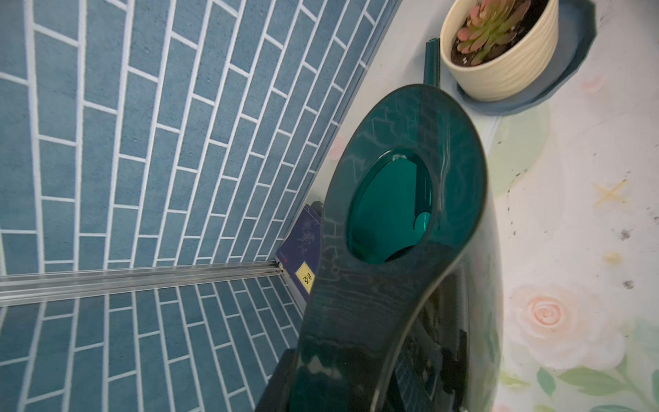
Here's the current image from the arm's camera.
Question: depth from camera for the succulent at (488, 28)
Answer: 26.2 cm.

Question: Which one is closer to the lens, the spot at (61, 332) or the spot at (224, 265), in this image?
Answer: The spot at (61, 332).

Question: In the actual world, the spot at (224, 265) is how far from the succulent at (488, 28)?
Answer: 66.4 cm.

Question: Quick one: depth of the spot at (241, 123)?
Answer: 43.6 cm.

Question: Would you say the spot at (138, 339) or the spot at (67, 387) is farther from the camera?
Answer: The spot at (138, 339).

